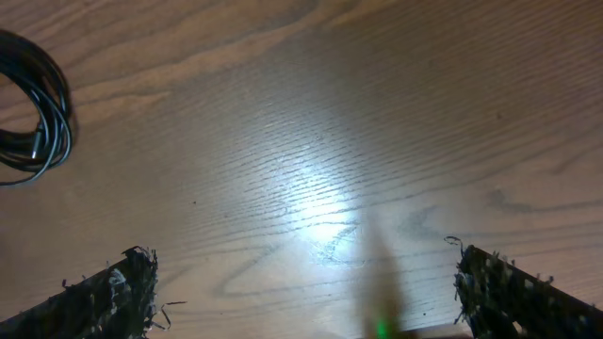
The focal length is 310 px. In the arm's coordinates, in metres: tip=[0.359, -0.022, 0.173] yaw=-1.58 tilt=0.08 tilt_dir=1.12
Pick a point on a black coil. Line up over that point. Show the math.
Black coil: at (34, 151)
Going straight down, the gripper lands at: (315, 127)
Error right in the image ≈ -0.263 m
Error up in the image ≈ -0.025 m
Image right, in the arm's axes = (cos(yaw), sin(yaw)) = (cos(-1.58), sin(-1.58)) = (-0.009, -1.000)
Image up, in the arm's axes = (-sin(yaw), cos(yaw)) = (1.000, -0.009)
Move = error right · image right + error up · image up = -0.263 · (-0.009, -1.000) + (-0.025) · (1.000, -0.009) = (-0.023, 0.263) m
New position = tip + move = (0.359, -0.022) + (-0.023, 0.263) = (0.336, 0.241) m
Distance to move = √((-0.023)² + 0.263²) = 0.264 m
Already lined up (within 0.02 m)? 0.264 ≥ 0.02, so no
